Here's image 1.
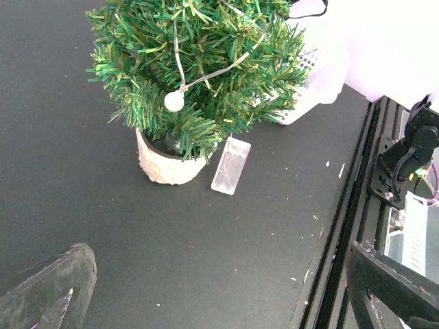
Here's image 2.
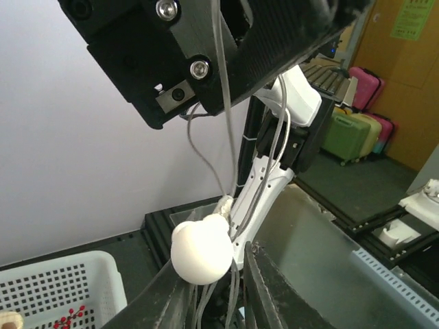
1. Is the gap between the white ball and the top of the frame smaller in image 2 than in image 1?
no
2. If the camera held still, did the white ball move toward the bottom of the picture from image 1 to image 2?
yes
